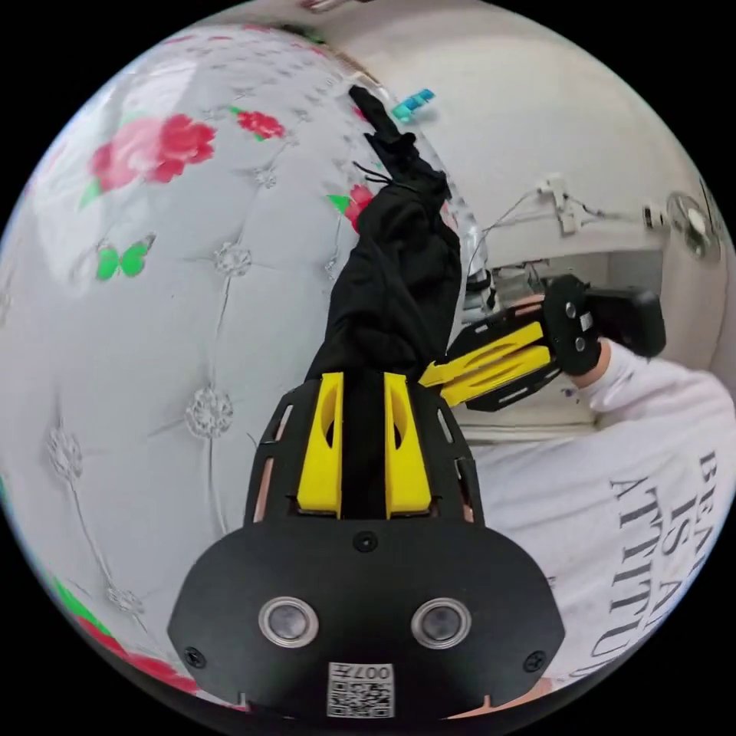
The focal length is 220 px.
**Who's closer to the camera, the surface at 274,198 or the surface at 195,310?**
The surface at 195,310

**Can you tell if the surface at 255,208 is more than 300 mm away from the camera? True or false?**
False

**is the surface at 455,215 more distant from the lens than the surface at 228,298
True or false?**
True

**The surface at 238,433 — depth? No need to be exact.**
136 mm

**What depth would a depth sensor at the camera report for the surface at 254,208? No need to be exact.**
147 mm

